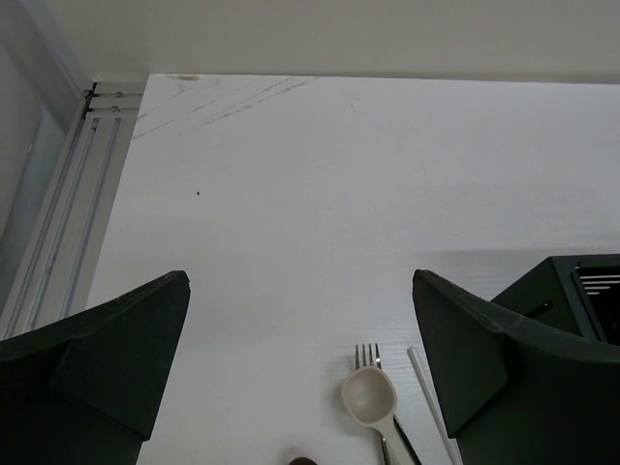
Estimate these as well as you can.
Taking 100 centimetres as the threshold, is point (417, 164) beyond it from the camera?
No.
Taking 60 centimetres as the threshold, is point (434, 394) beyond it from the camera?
No.
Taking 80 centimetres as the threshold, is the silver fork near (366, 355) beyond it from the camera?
No.
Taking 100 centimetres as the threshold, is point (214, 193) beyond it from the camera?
No.
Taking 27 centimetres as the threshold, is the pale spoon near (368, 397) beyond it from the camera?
Yes.
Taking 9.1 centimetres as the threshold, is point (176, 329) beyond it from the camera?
Yes.
